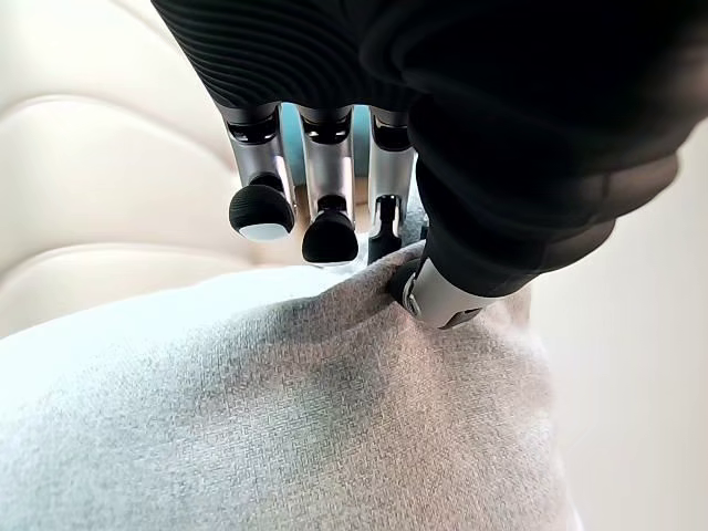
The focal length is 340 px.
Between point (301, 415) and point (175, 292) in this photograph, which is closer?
point (301, 415)

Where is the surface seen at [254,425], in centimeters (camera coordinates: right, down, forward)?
(-3.5, 4.6, 11.4)

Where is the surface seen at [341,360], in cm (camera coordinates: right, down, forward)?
(-0.7, 2.7, 12.2)

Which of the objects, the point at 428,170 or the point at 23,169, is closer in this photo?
the point at 428,170

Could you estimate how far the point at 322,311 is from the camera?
0.123 meters

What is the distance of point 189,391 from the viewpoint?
0.374 ft

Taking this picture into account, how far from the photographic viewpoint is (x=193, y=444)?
0.111 m

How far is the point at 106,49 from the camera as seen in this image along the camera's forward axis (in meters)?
0.477

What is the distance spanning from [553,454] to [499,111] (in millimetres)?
132

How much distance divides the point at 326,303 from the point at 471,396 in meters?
0.065

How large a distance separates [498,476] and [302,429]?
2.78 inches

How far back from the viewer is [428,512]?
11.5cm

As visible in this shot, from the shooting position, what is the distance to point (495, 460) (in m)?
0.123

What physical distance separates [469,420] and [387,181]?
0.097m

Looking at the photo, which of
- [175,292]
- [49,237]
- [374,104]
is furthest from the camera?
[49,237]

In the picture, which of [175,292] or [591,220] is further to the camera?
[175,292]

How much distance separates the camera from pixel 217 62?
0.083m

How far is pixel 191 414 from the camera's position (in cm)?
11.3

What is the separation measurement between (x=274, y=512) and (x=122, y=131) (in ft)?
1.730

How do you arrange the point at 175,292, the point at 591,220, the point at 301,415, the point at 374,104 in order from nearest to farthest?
1. the point at 591,220
2. the point at 374,104
3. the point at 301,415
4. the point at 175,292

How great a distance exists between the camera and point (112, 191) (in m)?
0.419

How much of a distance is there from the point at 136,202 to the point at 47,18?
265 mm

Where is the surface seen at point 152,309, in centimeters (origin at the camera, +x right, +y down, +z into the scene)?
(-7.8, 0.9, 12.9)
